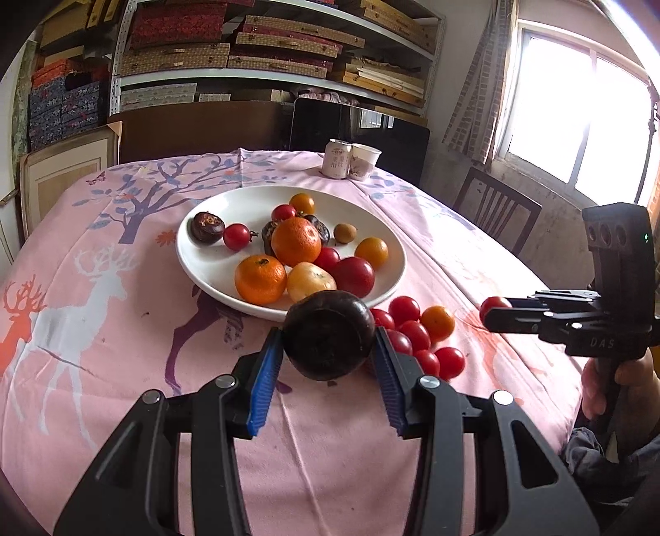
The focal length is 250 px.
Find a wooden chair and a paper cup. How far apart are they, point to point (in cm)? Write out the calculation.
Wooden chair: pixel (499, 206), depth ~ 82.7 cm
Paper cup: pixel (364, 161), depth ~ 56.9 cm
Offset in the image plane ~ 60.7 cm
Depth offset = 82.7 - 56.9 = 25.8 cm
Distance = sqrt(offset in the image plane**2 + depth offset**2) = sqrt(60.7**2 + 25.8**2) = 66.0 cm
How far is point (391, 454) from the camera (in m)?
0.134
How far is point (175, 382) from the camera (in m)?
0.147
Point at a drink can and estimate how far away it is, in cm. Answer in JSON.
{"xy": [336, 159], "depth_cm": 55.5}
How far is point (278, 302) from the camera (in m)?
0.215
